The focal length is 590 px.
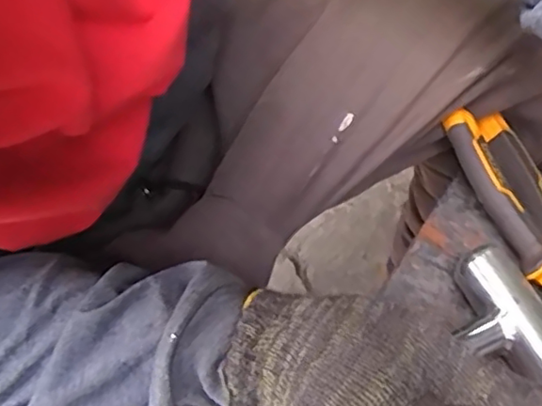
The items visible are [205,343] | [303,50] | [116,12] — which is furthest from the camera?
[303,50]

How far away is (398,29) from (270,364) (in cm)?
25.5

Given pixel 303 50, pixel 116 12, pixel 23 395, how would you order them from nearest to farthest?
pixel 116 12 → pixel 23 395 → pixel 303 50

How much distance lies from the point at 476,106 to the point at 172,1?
0.248 meters

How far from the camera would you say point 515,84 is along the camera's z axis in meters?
0.391

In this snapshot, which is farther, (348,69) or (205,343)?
(348,69)

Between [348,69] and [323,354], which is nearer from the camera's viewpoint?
[323,354]

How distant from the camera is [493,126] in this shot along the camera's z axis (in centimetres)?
41.5

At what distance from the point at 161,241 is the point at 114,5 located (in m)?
0.184

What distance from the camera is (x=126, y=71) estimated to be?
0.799ft

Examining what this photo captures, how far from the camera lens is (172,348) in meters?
0.265

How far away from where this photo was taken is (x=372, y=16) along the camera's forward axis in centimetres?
41.2

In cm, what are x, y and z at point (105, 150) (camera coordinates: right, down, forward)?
(-8.2, -2.6, 29.7)

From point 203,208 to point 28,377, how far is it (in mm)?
145

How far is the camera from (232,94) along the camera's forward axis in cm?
44.8

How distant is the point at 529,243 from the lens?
36.8 cm

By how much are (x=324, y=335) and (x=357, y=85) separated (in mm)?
206

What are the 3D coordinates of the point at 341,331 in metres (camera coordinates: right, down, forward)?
(0.030, 0.055, 0.249)

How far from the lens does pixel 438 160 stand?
50.8 centimetres

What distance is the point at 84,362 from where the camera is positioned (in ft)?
0.912

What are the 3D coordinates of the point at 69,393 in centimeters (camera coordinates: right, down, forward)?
(-9.4, 8.9, 27.4)

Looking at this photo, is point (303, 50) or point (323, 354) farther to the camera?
point (303, 50)

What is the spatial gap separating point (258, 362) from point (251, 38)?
0.260 m
